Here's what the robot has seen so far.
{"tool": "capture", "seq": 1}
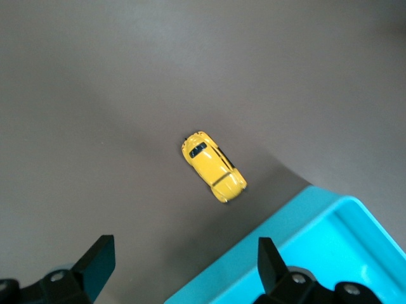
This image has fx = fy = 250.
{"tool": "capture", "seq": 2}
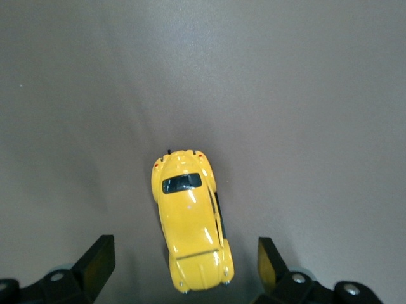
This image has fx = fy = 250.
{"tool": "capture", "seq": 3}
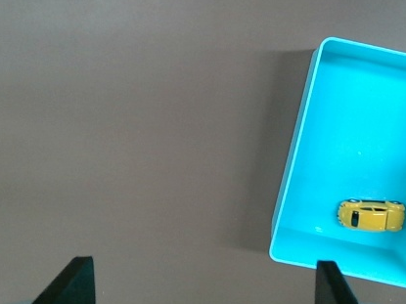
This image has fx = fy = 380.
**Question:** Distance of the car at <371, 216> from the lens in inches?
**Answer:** 22.8

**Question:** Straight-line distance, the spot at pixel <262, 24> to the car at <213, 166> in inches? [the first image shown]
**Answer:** 8.0

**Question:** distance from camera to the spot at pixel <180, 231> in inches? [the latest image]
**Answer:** 25.9

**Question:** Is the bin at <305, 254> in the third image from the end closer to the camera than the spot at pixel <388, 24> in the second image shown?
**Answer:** no

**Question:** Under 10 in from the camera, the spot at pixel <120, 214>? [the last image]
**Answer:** no

